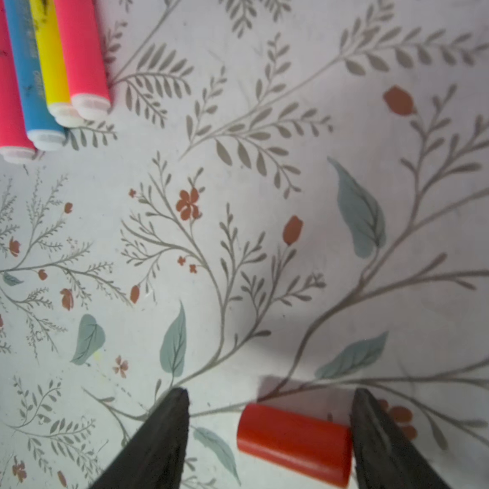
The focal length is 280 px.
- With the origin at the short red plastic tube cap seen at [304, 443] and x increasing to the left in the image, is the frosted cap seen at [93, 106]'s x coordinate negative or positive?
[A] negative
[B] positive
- [B]
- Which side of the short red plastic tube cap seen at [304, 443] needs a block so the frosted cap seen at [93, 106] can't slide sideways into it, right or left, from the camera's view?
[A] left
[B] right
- [A]
